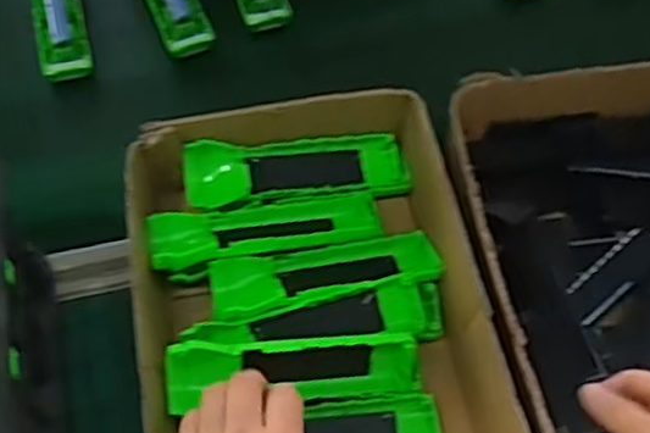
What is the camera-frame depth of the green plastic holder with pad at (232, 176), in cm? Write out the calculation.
Opposite edges: (182, 176), (408, 167)
Physical size across the line of sight ≈ 17.5 cm
Size in the image = √((408 − 182)² + (176 − 167)²) = 226 px
Focal length ≈ 810 px
Distance = focal length × physical size ÷ size in the image = 810 × 17.5 ÷ 226 = 62.7 cm
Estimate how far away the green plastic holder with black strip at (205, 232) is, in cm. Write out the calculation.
Opposite edges: (148, 245), (378, 220)
Physical size across the line of sight ≈ 17.1 cm
Size in the image = √((378 − 148)² + (245 − 220)²) = 231 px
Distance = focal length × physical size ÷ size in the image = 810 × 17.1 ÷ 231 = 60.0 cm
